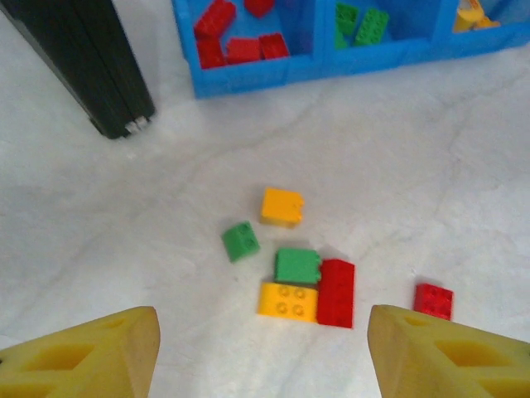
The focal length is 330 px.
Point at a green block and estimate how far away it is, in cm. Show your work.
Location: (240, 240)
Edges: (233, 226), (246, 255)
Size in pixels = sqrt((246 - 233)^2 + (255 - 226)^2) = 32 px
Physical size ≈ 3.2 cm
Depth = focal length * physical size / size in pixels = 330 * 3.2 / 32 = 33.0 cm
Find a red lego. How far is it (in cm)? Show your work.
Location: (337, 282)
Edges: (334, 325), (337, 260)
Size in pixels = sqrt((337 - 334)^2 + (325 - 260)^2) = 65 px
Physical size ≈ 6.2 cm
Depth = focal length * physical size / size in pixels = 330 * 6.2 / 65 = 31.5 cm
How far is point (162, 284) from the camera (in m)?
0.34
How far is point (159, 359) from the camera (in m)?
0.31
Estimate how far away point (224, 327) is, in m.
0.33
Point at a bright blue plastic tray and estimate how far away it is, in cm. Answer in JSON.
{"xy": [418, 36], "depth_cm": 41.4}
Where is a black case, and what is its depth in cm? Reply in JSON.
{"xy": [78, 35], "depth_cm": 24.1}
